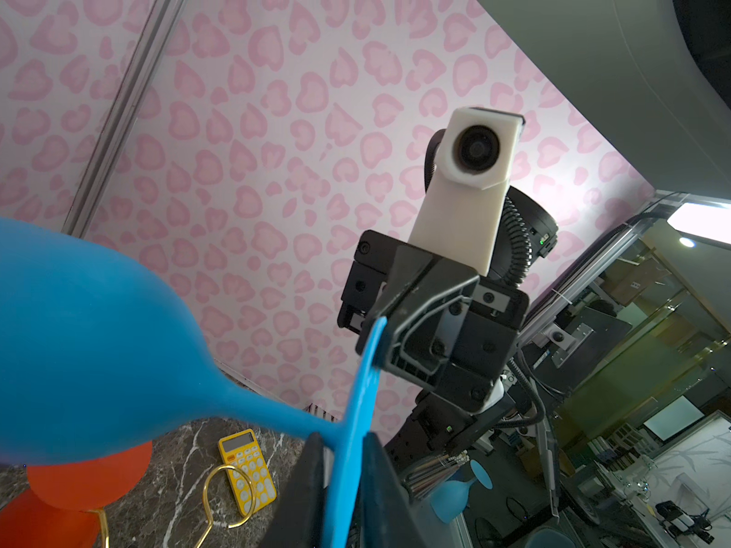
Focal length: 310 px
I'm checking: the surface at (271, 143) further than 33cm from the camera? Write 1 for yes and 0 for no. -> 1
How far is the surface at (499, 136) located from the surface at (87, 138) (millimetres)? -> 769mm
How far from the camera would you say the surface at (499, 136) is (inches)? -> 6in
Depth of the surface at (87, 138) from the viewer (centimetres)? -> 57cm
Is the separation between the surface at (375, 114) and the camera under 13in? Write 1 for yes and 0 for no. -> 0
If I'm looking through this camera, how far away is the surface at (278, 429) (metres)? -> 0.10m
